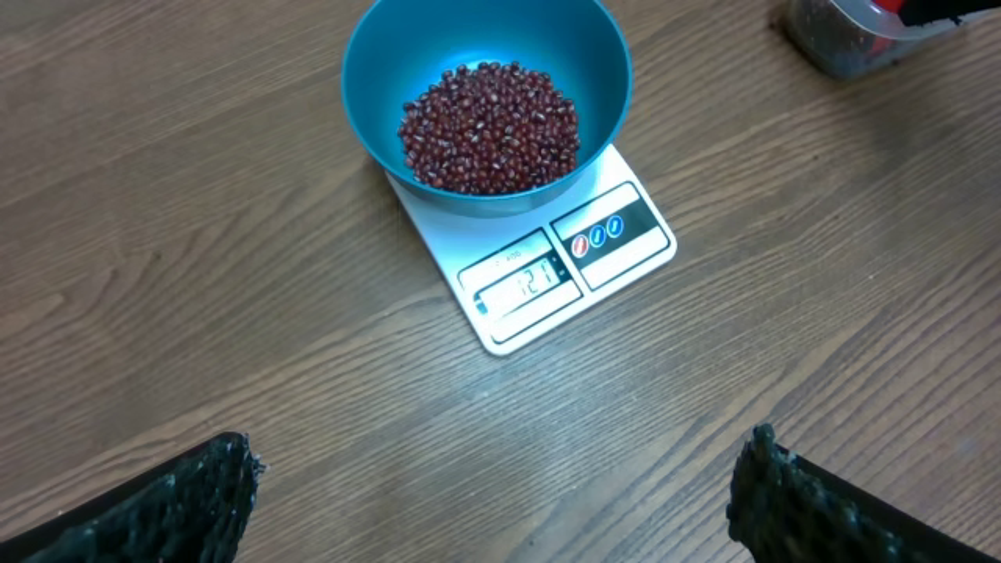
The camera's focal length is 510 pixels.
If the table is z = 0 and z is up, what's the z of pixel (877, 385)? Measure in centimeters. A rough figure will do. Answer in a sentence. Its height is 0 cm.
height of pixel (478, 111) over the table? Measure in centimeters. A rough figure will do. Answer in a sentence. Its height is 5 cm.
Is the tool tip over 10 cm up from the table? yep
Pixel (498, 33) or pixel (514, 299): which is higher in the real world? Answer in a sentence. Pixel (498, 33) is higher.
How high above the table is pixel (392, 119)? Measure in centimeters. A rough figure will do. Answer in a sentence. Its height is 5 cm.
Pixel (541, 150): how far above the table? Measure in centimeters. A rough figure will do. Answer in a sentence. It's 5 cm up.
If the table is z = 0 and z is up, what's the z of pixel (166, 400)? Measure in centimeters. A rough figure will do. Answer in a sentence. It's 0 cm up.
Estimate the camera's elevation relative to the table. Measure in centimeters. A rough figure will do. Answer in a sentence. It's 34 cm up.
